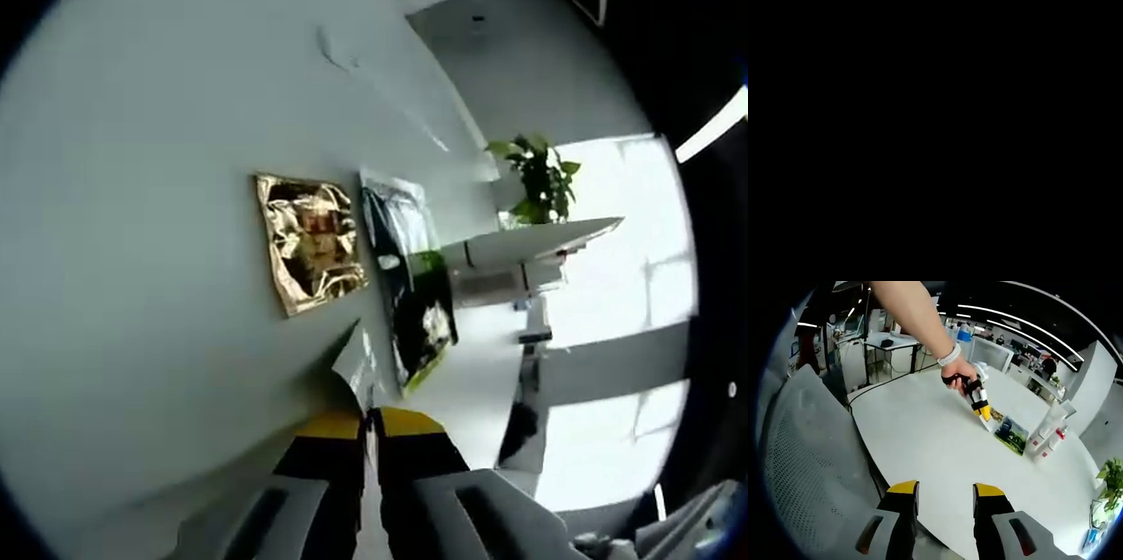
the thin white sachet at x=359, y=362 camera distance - 132 millimeters
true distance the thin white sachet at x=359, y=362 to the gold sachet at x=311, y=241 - 64 millimeters
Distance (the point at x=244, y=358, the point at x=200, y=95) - 114 millimeters
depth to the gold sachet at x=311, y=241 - 121 millimeters
